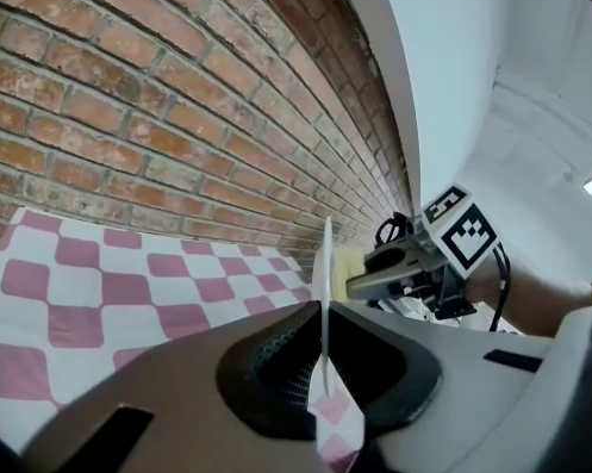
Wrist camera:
1. Determine whether the spot at (288, 100) or the spot at (311, 153) is closer to the camera.
The spot at (288, 100)
2. What is the distance between the camera and the spot at (184, 88)?
Approx. 23.1 cm
3. Can you tell how far the spot at (416, 116) is from the camera?
Approx. 41.5 cm
4. Which of these is closer to the viewer: the spot at (162, 174) or the spot at (255, 163)?
The spot at (162, 174)
5. What's the depth to the spot at (424, 89)?
Approx. 34.7 cm
